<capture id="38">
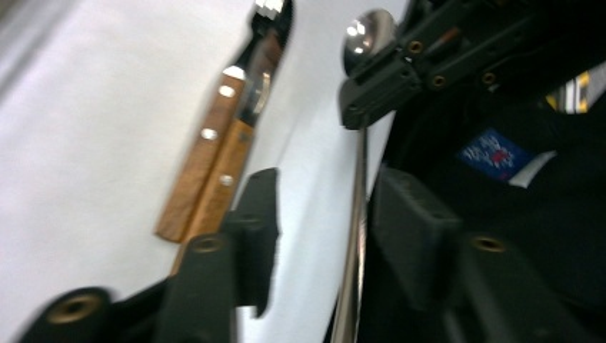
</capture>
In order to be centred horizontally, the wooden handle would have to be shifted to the right.
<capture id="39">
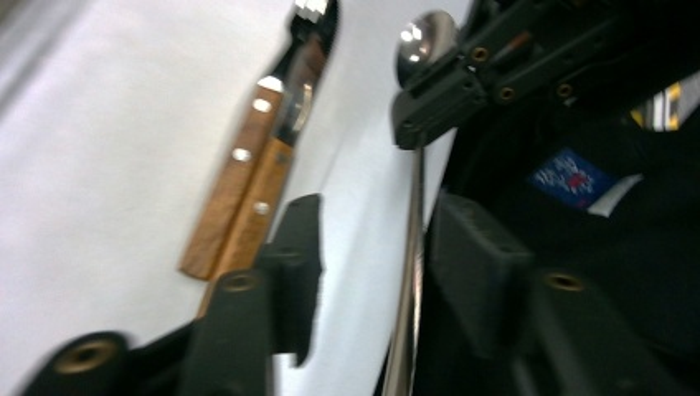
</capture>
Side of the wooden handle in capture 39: left.
